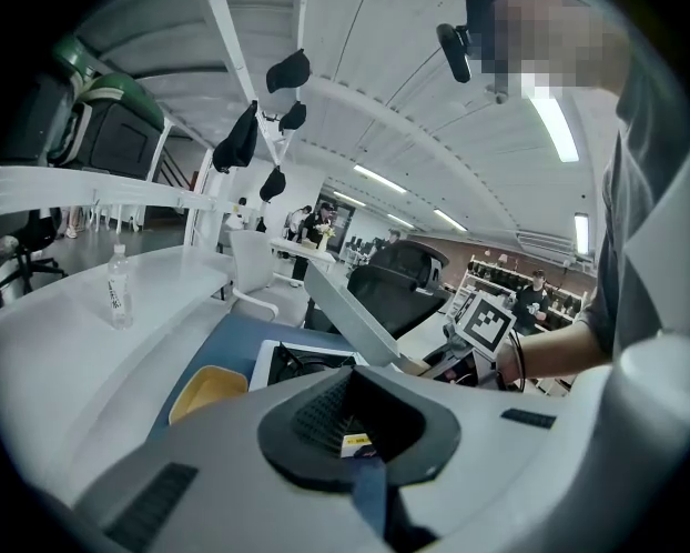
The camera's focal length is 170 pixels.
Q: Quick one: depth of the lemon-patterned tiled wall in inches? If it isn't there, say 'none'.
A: none
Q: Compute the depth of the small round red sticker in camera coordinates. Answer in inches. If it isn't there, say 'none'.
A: none
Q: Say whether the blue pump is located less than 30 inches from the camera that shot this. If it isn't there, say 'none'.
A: none
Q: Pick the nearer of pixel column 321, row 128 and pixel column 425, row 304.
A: Pixel column 425, row 304.
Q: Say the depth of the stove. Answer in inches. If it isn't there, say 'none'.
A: About 13.7 inches.
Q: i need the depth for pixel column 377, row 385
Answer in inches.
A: About 3.0 inches.
